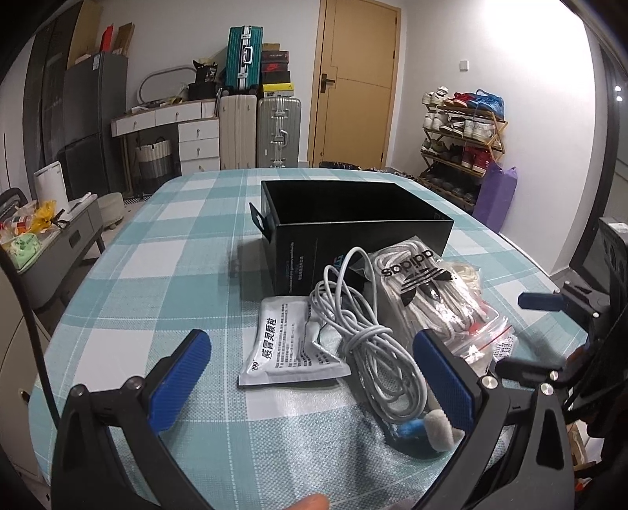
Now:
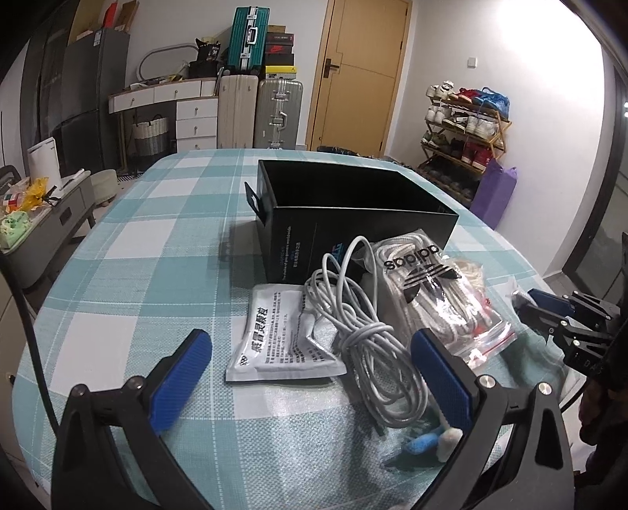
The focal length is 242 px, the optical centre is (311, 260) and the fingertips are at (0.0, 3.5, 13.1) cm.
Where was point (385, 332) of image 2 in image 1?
[384, 333]
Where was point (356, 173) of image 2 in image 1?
[355, 188]
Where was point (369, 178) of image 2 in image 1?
[369, 191]
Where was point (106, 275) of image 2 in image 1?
[122, 294]
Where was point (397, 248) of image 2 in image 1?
[393, 256]
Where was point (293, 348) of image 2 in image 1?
[300, 353]
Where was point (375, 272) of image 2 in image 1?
[374, 279]
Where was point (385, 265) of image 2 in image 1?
[382, 273]
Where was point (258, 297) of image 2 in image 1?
[266, 309]
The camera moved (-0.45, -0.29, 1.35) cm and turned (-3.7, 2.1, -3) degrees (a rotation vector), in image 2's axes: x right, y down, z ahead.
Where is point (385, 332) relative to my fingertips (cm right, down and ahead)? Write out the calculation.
Same point in image 1: (384, 333)
Lens distortion: small
Without the rotation = (384, 333) rotated by (3.7, -2.1, 3) degrees = (370, 319)
Parallax in x = 370 − 385 = -15 px
Pixels from centre = 370 − 311 = 59 px
Depth = (focal length × move right − pixels from centre × move ahead) ÷ parallax = (242 × (-0.45) − 59 × 1.35) ÷ (-15) = (-108.9 − 79.65) ÷ (-15) = -188.55 ÷ (-15) = 12.6 cm
Right of the camera ≈ 4.1 cm
Down from the camera ≈ 4.0 cm
Offset = (right, down, depth) − fingertips = (4.1, 4.0, 12.6) − (0.0, 3.5, 13.1) = (4.1, 0.5, -0.5) cm
Would the fingertips close on that exact spot? maybe
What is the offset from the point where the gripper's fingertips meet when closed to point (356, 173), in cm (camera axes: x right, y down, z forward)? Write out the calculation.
Same point in image 1: (355, 188)
Lens distortion: small
Without the rotation = (355, 188) rotated by (3.7, -2.1, 3) degrees = (351, 173)
Parallax in x = 351 − 356 = -5 px, too small to triangulate
Depth ≈ 27.3 cm
Right of the camera ≈ 5.4 cm
Down from the camera ≈ -10.5 cm
Offset = (right, down, depth) − fingertips = (5.4, -10.5, 27.3) − (0.0, 3.5, 13.1) = (5.4, -14.0, 14.2) cm
Would the fingertips close on that exact spot? no
